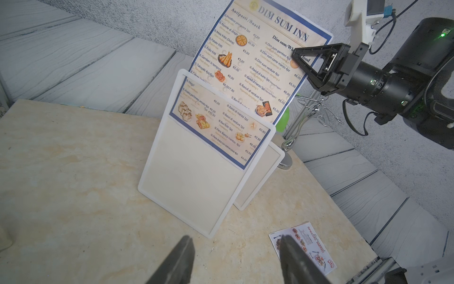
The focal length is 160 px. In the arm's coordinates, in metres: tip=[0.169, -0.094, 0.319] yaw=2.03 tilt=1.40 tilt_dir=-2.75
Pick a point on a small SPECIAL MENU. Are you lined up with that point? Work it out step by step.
Small SPECIAL MENU: pixel (221, 124)
Going straight down, the gripper lands: below the image
Error right in the image ≈ 0.002 m
Error up in the image ≈ 0.239 m
Image right, in the arm's axes = (cos(yaw), sin(yaw)) = (cos(2.03), sin(2.03)) = (-0.443, 0.896)
Image up, in the arm's axes = (-sin(yaw), cos(yaw)) = (-0.896, -0.443)
Move = error right · image right + error up · image up = 0.002 · (-0.443, 0.896) + 0.239 · (-0.896, -0.443) = (-0.215, -0.104) m
Goal = tip + move = (0.169, -0.094) + (-0.215, -0.104) = (-0.046, -0.198) m
Distance to move = √((-0.215)² + (-0.104)²) = 0.239 m
Lined up (within 0.02 m)? 0.239 ≥ 0.02, so no
